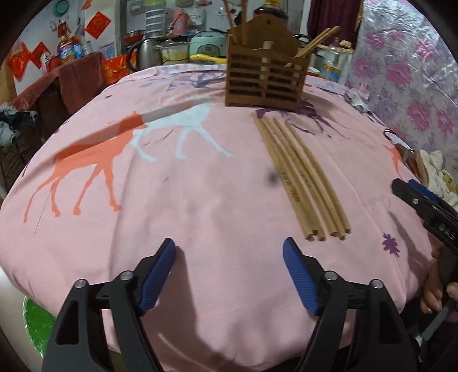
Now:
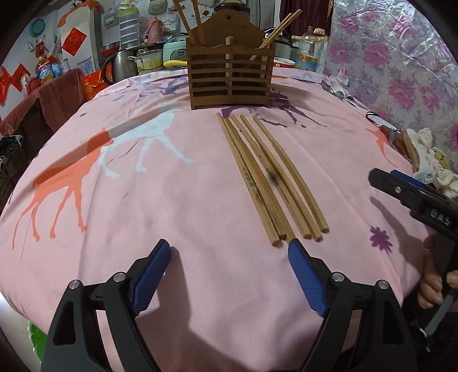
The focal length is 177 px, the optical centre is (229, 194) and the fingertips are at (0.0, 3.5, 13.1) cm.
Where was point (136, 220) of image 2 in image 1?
[177, 207]
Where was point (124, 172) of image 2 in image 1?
[162, 158]
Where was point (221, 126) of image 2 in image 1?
[257, 127]
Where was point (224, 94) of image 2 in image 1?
[257, 95]
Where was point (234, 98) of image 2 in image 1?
[267, 101]
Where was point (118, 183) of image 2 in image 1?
[155, 167]
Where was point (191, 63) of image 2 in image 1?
[231, 62]
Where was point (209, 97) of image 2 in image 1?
[243, 96]
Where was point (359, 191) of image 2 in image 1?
[375, 201]
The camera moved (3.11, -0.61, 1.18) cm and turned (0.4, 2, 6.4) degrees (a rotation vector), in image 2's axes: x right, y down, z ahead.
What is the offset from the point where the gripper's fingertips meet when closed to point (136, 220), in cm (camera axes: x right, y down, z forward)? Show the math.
Match in image 1: (177, 207)
Lens distortion: too large to triangulate
Estimated depth ≈ 13.1 cm
Right of the camera ≈ -7.8 cm
Down from the camera ≈ 2.2 cm
Offset = (right, down, depth) − fingertips = (-7.8, 2.2, 13.1) − (0.0, 3.5, 13.1) = (-7.8, -1.3, 0.0) cm
Between the fingers? no
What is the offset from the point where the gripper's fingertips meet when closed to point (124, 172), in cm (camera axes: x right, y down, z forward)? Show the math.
Match in image 1: (162, 158)
Lens distortion: too large to triangulate
Estimated depth ≈ 16.9 cm
Right of the camera ≈ -11.6 cm
Down from the camera ≈ -2.4 cm
Offset = (right, down, depth) − fingertips = (-11.6, -2.4, 16.9) − (0.0, 3.5, 13.1) = (-11.6, -5.9, 3.8) cm
Between the fingers? no
